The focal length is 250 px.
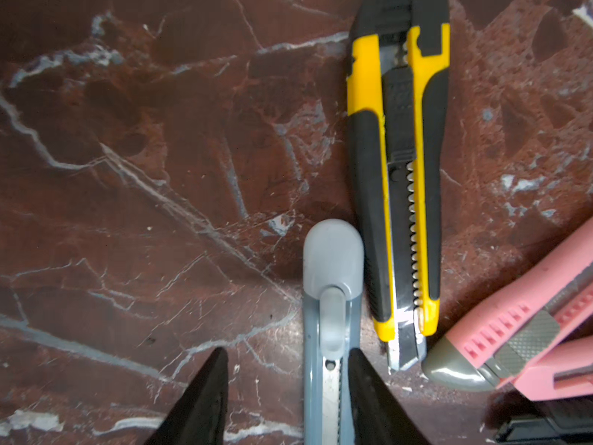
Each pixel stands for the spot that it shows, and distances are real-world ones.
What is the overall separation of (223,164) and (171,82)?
4.0cm

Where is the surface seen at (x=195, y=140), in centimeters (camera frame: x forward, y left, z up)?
(11.5, 4.7, 3.6)

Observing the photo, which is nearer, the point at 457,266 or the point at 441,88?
the point at 441,88

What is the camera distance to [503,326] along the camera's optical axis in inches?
4.67

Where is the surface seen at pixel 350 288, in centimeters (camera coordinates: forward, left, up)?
(11.3, -2.4, -2.8)

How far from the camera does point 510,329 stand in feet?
0.388

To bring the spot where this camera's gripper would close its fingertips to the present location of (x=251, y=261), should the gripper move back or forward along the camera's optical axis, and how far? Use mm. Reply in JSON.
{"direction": "forward", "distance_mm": 30}

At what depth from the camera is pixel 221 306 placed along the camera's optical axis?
130 mm

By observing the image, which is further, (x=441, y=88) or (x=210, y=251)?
(x=210, y=251)

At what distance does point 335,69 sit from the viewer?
0.361ft

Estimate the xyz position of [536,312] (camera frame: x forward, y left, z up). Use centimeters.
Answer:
(11.7, -11.0, -3.9)

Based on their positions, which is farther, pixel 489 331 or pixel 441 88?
pixel 489 331

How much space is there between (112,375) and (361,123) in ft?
0.586

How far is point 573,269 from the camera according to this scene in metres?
0.115

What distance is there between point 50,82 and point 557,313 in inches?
10.16

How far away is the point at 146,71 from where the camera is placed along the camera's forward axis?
0.110 meters

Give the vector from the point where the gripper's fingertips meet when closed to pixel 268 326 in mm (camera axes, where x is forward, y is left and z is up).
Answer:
(36, 13, -1)

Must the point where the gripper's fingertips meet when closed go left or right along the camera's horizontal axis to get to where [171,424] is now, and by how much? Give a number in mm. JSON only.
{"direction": "left", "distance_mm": 29}

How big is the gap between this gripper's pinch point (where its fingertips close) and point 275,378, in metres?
0.053

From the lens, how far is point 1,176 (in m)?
0.118

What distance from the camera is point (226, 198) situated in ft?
0.394

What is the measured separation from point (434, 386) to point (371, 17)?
16.8 centimetres

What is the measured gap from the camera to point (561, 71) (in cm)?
11.0

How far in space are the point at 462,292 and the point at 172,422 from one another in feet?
0.441

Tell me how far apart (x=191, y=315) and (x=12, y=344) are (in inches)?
4.10
